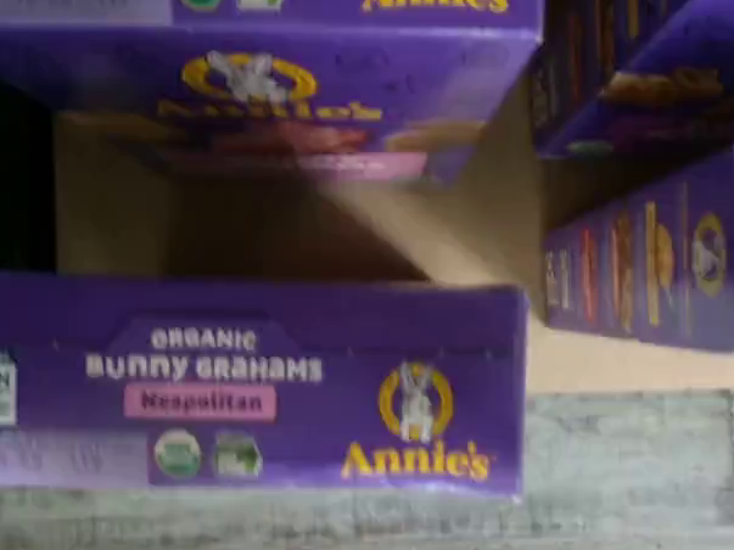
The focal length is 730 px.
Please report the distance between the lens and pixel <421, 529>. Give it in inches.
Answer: Around 16.5 inches.
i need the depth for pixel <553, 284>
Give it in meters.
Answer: Approximately 0.333 meters.
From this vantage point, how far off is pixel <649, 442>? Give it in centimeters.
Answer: About 41.9 centimeters from the camera.
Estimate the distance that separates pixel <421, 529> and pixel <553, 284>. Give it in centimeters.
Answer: The distance is about 17.5 centimeters.
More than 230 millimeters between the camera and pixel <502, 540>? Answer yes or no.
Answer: yes
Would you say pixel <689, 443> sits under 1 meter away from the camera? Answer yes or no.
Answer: yes
